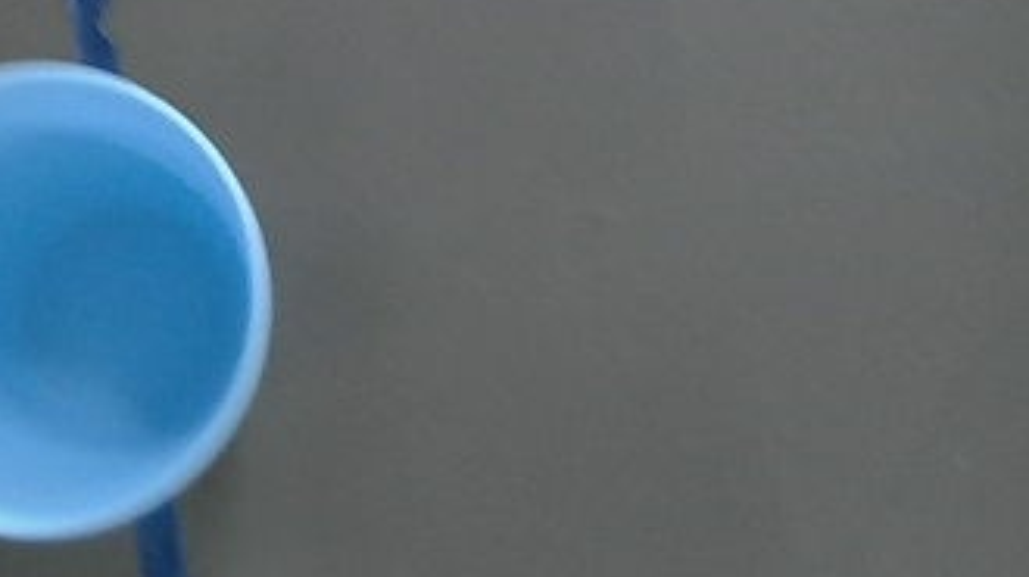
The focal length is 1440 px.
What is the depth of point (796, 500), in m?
0.311
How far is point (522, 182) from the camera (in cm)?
32.5
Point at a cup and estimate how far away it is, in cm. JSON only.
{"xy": [35, 291], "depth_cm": 31.8}
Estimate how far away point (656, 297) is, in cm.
31.9
